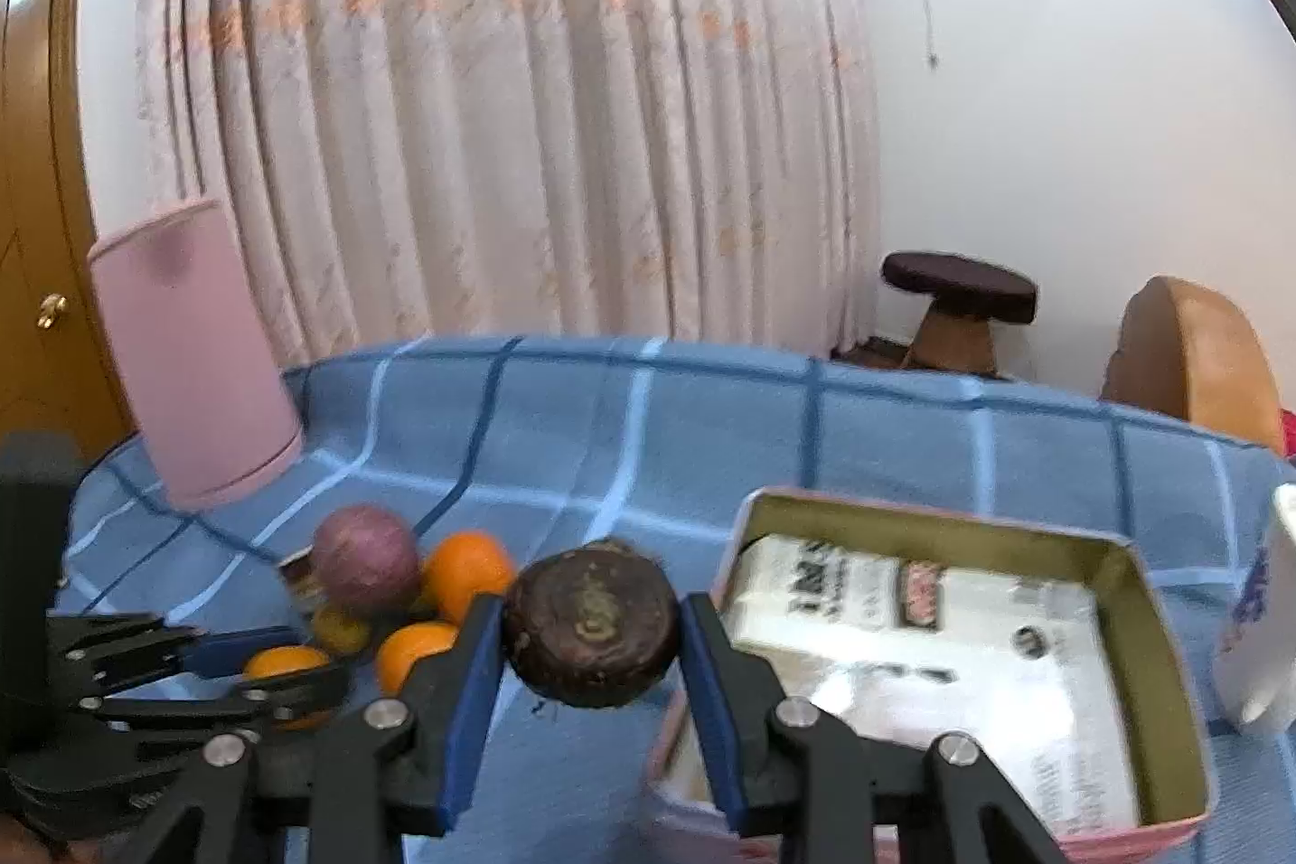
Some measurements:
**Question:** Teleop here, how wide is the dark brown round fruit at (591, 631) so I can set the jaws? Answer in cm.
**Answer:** 3.6 centimeters

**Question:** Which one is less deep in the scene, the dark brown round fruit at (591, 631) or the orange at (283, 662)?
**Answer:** the dark brown round fruit

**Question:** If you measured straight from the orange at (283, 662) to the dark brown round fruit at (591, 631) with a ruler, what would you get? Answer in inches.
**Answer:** 6.3 inches

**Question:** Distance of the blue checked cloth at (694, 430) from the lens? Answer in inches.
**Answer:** 12.5 inches

